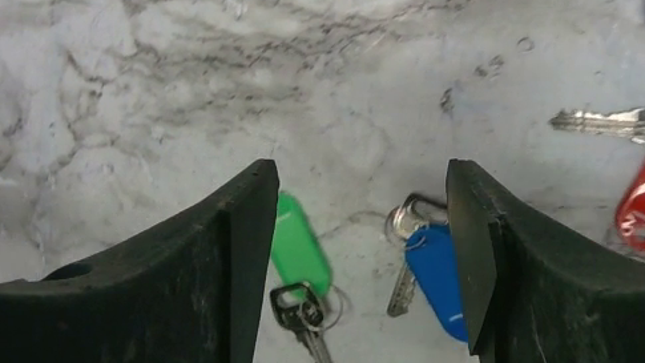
To slide the blue-tagged key seen at column 431, row 261 away from the green-tagged key seen at column 298, row 258, which way do I push it, left or right, from the camera's view?
[A] left
[B] right
B
To check whether a tray fits between them, you run a ruler from the blue-tagged key seen at column 431, row 261 toward the green-tagged key seen at column 298, row 258. Which way in the picture does it point, left or right?
[A] left
[B] right
A
